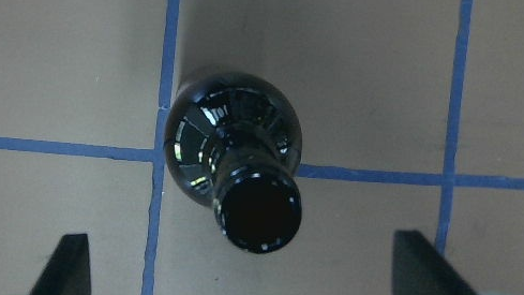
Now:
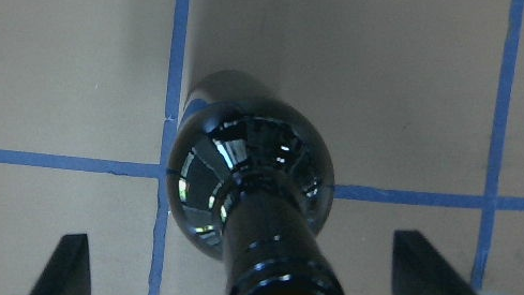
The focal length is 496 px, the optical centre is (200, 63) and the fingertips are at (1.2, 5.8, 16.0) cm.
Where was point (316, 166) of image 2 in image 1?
[287, 131]
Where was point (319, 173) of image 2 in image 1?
[290, 136]
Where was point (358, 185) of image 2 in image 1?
[331, 165]
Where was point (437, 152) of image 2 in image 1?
[400, 136]
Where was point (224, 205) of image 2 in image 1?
[212, 158]
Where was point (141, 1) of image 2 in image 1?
[137, 4]
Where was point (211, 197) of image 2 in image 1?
[200, 153]
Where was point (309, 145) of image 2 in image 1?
[282, 113]
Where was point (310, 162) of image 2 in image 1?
[282, 127]
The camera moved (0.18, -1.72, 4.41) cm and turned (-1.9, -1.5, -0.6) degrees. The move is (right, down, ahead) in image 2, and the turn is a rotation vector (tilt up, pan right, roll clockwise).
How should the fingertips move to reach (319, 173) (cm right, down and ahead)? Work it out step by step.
In image 1: (290, 136)
Lens distortion: small
Corrected for the turn = (290, 136) rotated by (1.9, 1.5, 0.6) degrees = (302, 121)
Parallax in y = 121 − 173 = -52 px
Pixels from centre = 121 − 63 = 58 px
Depth = (focal length × move down − pixels from centre × move ahead) ÷ parallax = (496 × (-1.72) − 58 × 4.41) ÷ (-52) = (-853.12 − 255.78) ÷ (-52) = -1108.9 ÷ (-52) = 21.3 cm
Right of the camera = (x − centre x) × depth ÷ focal length = (319 − 200) × 21.3 ÷ 496 = 5.1 cm
Down from the camera = (y − centre y) × depth ÷ focal length = (173 − 63) × 21.3 ÷ 496 = 4.7 cm
Offset = (right, down, depth) − fingertips = (5.1, 4.7, 21.3) − (1.2, 5.8, 16.0) = (3.9, -1.1, 5.3) cm
Between the fingers? no
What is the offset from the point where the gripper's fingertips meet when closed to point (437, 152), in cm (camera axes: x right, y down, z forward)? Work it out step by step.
In image 1: (400, 136)
Lens distortion: small
Corrected for the turn = (400, 136) rotated by (1.9, 1.5, 0.6) degrees = (414, 122)
Parallax in y = 122 − 152 = -30 px
Pixels from centre = 122 − 63 = 59 px
Depth = (focal length × move down − pixels from centre × move ahead) ÷ parallax = (496 × (-1.72) − 59 × 4.41) ÷ (-30) = (-853.12 − 260.19) ÷ (-30) = -1113.31 ÷ (-30) = 37.1 cm
Right of the camera = (x − centre x) × depth ÷ focal length = (437 − 200) × 37.1 ÷ 496 = 17.7 cm
Down from the camera = (y − centre y) × depth ÷ focal length = (152 − 63) × 37.1 ÷ 496 = 6.7 cm
Offset = (right, down, depth) − fingertips = (17.7, 6.7, 37.1) − (1.2, 5.8, 16.0) = (16.5, 0.9, 21.1) cm
Between the fingers? no
